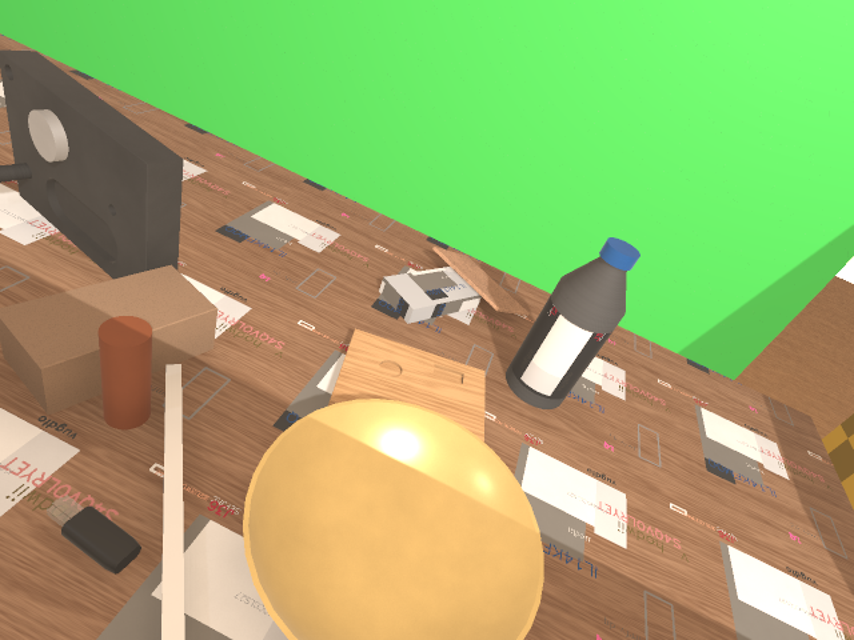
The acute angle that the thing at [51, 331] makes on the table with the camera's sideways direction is 51°.
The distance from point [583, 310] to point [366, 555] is 25.7 cm.
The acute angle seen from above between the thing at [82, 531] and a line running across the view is 26°.
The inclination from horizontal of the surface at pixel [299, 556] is 30°.
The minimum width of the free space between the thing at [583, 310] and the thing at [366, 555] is 12.2 cm.
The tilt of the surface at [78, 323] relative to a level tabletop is 0°.
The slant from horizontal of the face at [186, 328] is 90°.
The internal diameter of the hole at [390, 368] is 2.1 cm.
